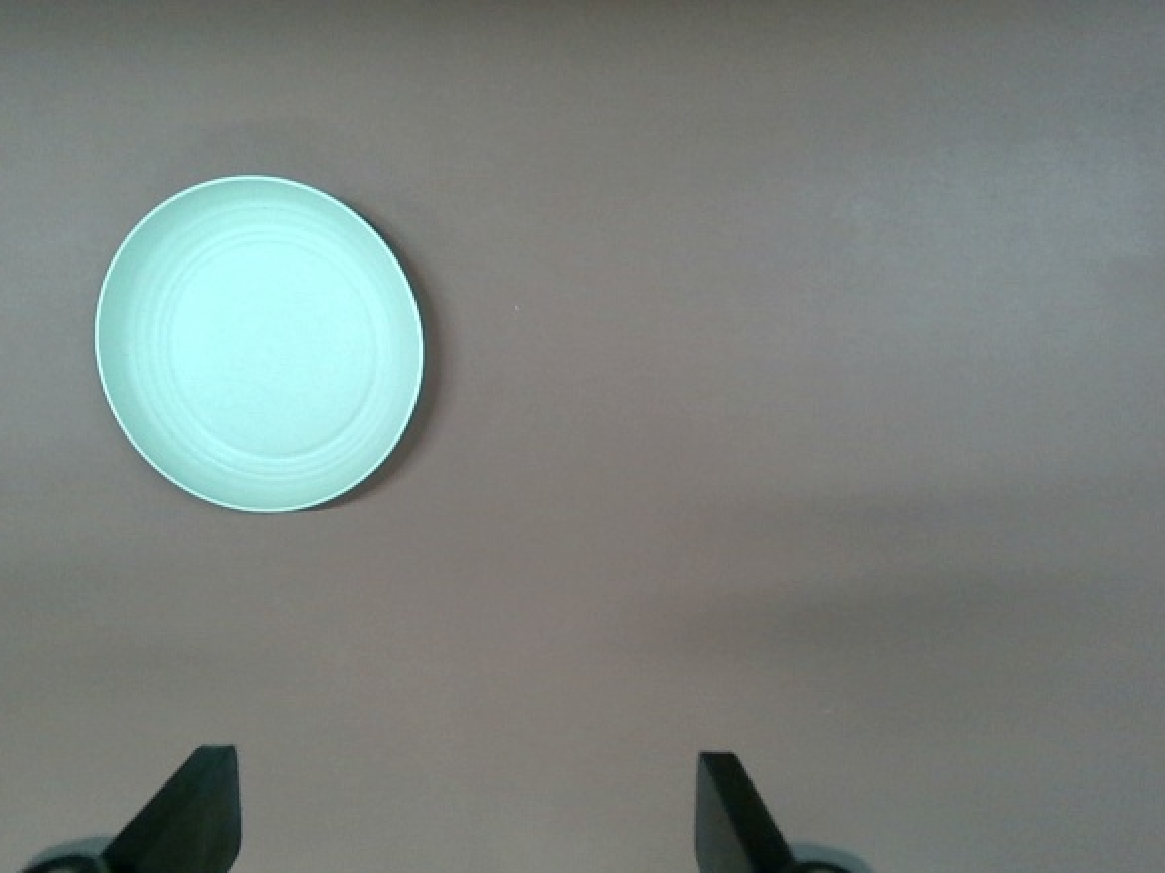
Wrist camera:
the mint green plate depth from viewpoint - 55.0 centimetres.
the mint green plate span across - 22.7 centimetres.
